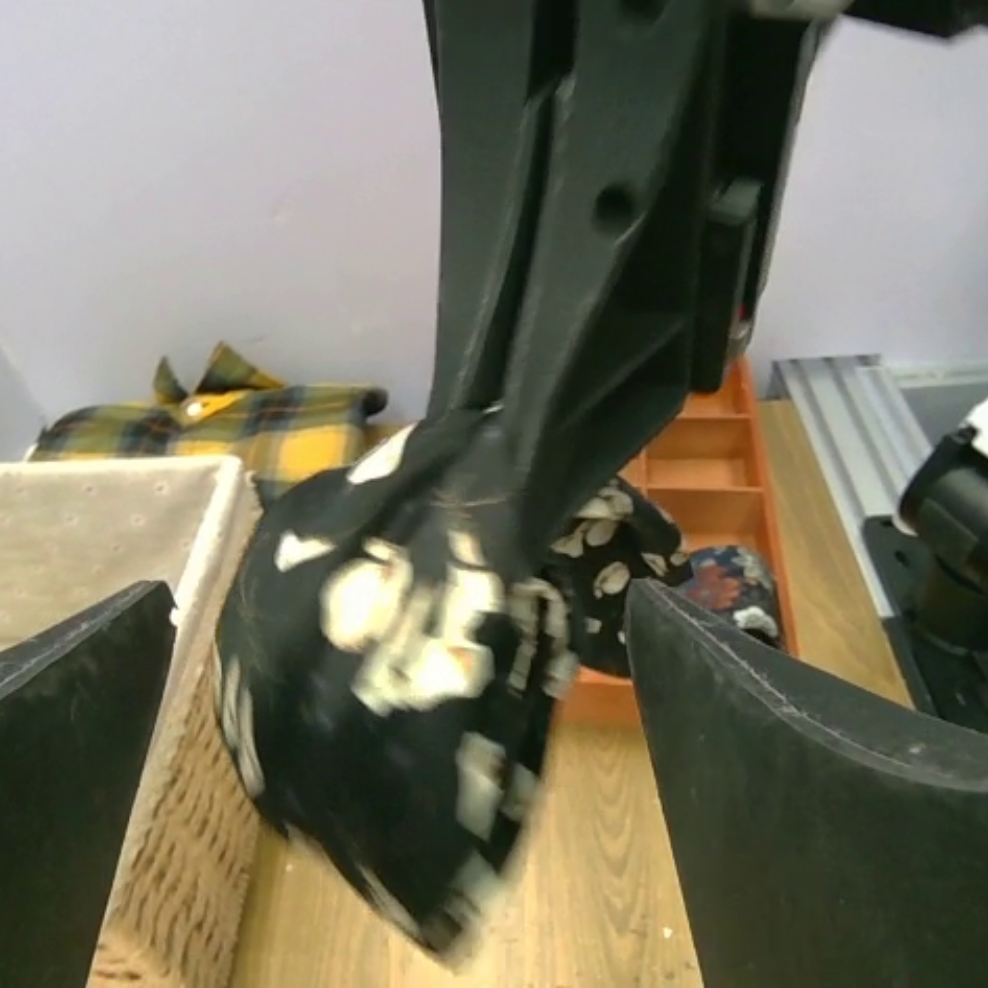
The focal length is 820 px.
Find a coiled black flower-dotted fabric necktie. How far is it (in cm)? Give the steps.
Pixel: (425, 592)
Opposite edges: (354, 885), (643, 44)
Span in the image = √((643 − 354)² + (885 − 44)²) = 889 px
True span ≈ 14.5 cm
Depth = focal length × true span ÷ span in the image = 820 × 14.5 ÷ 889 = 13.4 cm
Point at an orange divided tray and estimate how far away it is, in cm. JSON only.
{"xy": [702, 471], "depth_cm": 66.7}
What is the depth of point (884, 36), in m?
0.569
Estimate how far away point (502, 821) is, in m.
0.132
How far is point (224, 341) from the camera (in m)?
0.784
